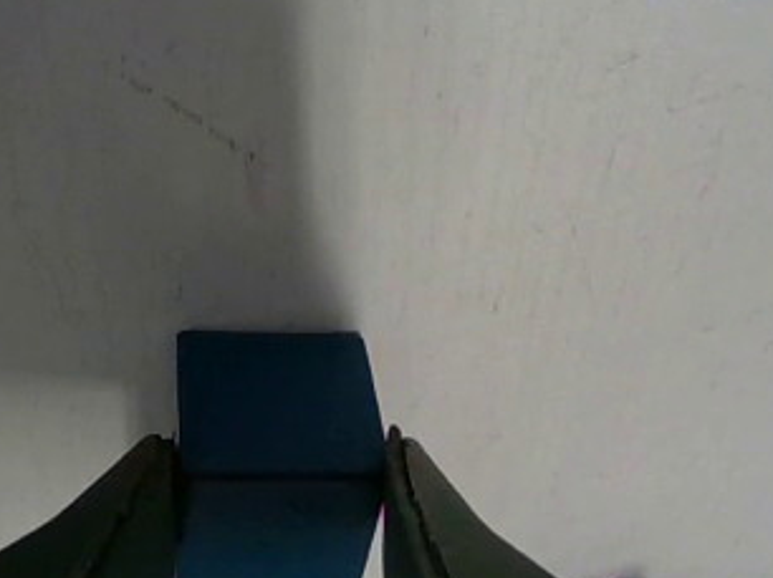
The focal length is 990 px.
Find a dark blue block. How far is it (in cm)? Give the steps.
Location: (269, 405)
Edges: (180, 405), (375, 402)
Span in the image = sqrt((375 - 180)^2 + (405 - 402)^2) = 195 px
Real span: about 2.9 cm
Depth = focal length * real span / span in the image = 990 * 2.9 / 195 = 14.7 cm
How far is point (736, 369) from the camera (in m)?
0.18
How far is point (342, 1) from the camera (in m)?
0.12
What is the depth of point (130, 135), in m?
0.13
